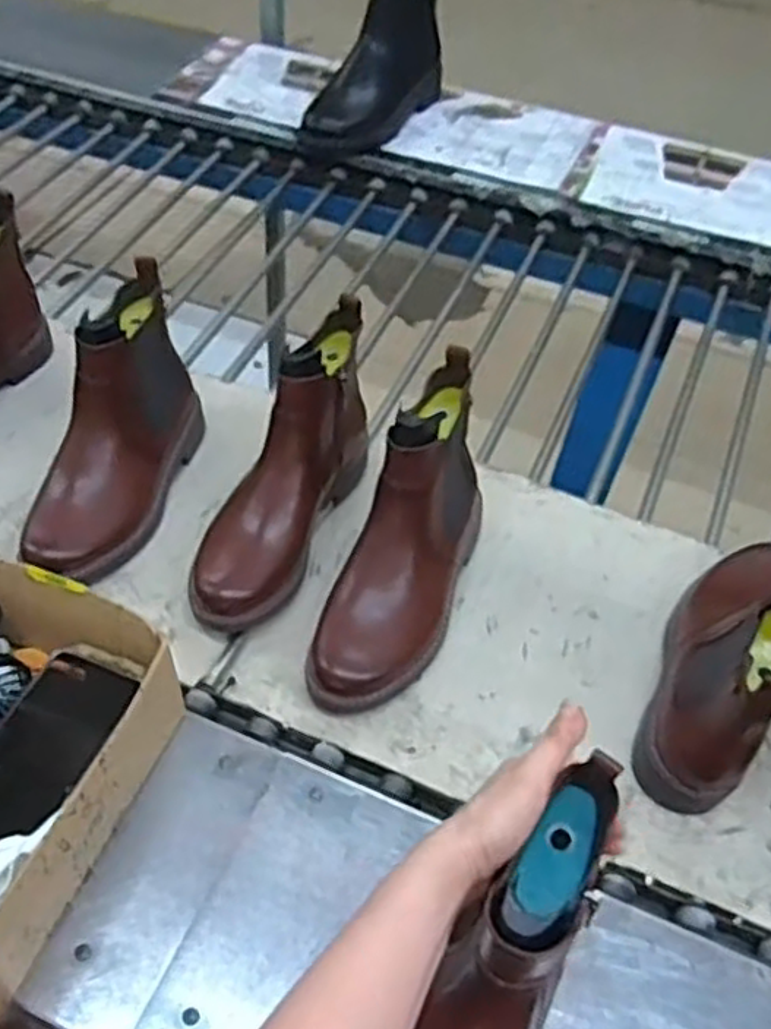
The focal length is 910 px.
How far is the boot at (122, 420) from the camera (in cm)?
79.9
